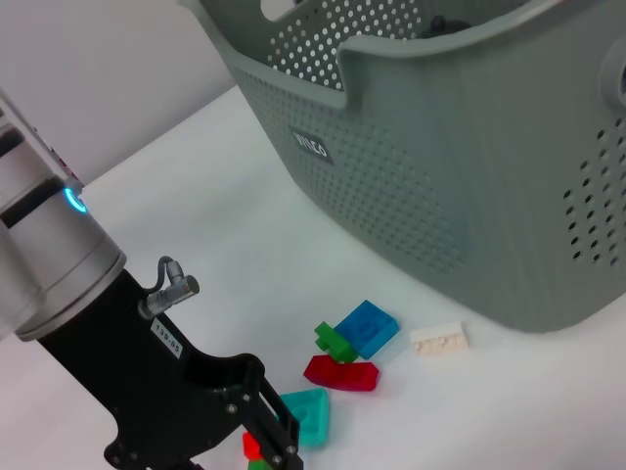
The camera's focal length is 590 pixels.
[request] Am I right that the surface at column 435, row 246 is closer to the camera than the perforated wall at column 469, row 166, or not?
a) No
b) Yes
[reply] a
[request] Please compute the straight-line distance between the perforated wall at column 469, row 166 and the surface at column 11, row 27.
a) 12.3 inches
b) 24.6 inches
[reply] b
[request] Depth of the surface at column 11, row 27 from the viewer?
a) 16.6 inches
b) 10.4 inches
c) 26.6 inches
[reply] c
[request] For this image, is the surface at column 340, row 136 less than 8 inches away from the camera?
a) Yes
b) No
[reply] b
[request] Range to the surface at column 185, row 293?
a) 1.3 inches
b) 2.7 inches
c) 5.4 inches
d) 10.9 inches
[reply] d
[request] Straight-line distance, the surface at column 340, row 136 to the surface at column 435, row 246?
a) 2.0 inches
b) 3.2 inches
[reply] b
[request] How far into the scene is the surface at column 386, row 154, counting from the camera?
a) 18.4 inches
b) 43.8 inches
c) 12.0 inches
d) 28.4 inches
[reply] c
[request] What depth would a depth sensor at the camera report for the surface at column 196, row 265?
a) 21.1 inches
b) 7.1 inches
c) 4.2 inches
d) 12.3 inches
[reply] a
